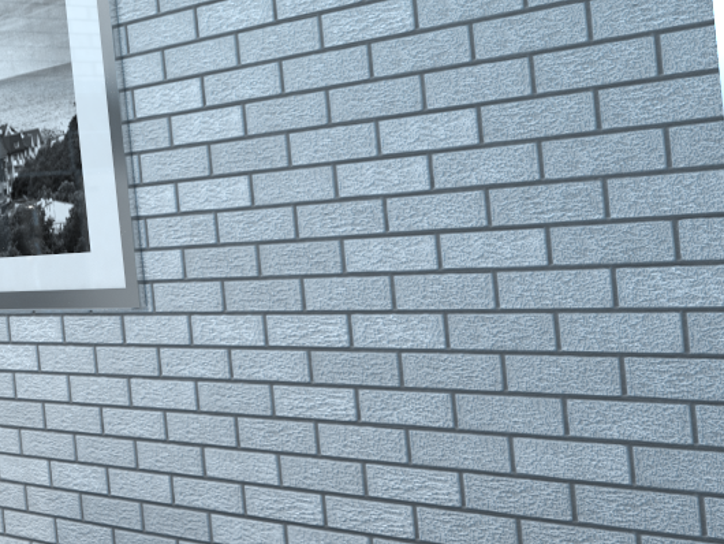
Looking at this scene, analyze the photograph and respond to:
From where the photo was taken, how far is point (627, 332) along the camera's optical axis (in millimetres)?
1931

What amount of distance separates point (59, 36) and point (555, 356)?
4.84 feet

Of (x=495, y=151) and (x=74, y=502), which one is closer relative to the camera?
(x=495, y=151)

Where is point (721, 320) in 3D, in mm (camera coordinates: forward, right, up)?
(1818, 546, -74)

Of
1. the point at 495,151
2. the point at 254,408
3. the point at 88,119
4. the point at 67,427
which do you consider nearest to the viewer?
the point at 495,151

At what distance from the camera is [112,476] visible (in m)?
2.91

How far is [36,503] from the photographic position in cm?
314

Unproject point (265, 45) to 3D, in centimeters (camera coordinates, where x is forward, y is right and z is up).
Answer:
(240, -19, 45)

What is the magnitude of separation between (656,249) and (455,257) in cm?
40

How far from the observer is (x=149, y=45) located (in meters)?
2.64

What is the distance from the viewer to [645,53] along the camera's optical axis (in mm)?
1847

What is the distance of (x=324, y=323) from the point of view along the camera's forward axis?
2.39 metres

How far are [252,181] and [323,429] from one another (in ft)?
1.70

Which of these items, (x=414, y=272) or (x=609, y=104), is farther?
(x=414, y=272)

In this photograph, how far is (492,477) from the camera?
215 centimetres

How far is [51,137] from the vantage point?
9.51 ft

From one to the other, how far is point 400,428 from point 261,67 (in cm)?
76

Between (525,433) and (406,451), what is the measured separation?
278 mm

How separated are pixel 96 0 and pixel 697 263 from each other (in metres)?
1.54

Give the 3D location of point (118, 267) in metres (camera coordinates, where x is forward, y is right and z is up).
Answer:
(2.78, -0.55, 0.01)

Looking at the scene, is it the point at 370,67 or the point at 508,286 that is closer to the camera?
the point at 508,286

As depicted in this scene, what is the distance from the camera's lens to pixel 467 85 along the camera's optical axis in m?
2.08

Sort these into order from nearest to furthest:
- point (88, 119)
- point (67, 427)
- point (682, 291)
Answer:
point (682, 291) < point (88, 119) < point (67, 427)
